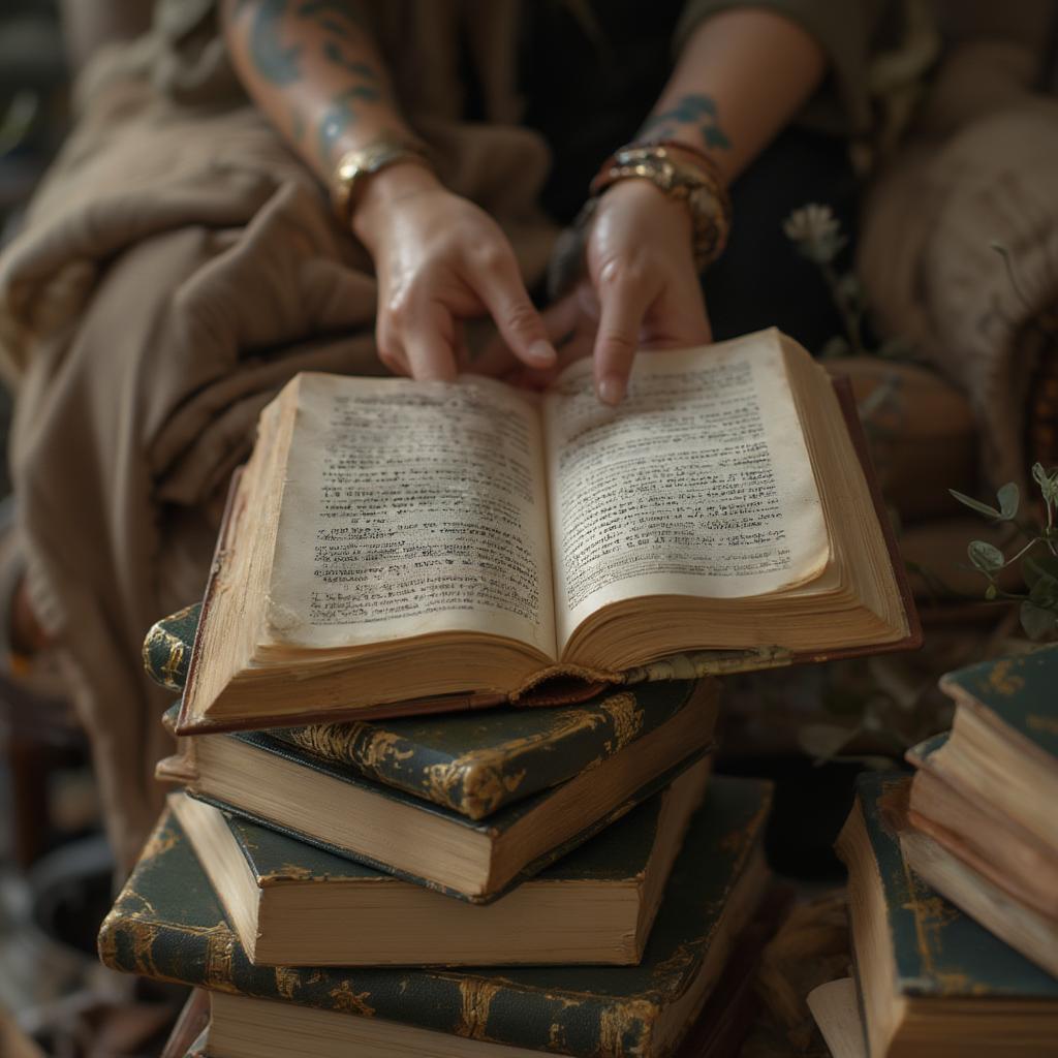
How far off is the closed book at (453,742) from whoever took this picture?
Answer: around 72.9 cm
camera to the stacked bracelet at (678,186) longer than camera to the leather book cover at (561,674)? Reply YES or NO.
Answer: YES
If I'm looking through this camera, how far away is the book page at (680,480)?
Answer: around 81.9 cm
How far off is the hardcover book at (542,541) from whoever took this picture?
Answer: around 82.2 cm
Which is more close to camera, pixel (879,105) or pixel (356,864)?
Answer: pixel (356,864)
